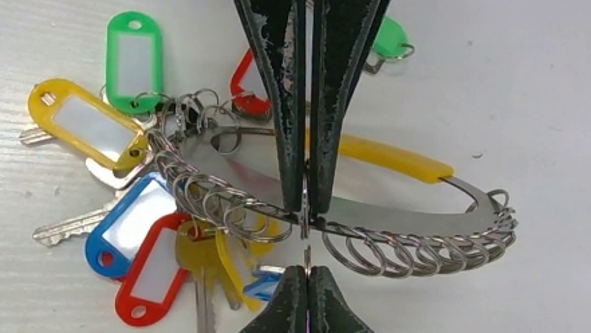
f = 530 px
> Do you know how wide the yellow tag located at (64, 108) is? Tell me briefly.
Close to 22 mm.
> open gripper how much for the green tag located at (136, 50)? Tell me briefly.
I'd say 23 mm.
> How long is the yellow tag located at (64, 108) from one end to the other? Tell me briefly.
Around 49 mm, longest side.
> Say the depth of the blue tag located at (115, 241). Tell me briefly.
204 mm, roughly.
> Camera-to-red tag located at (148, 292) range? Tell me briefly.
The depth is 206 mm.
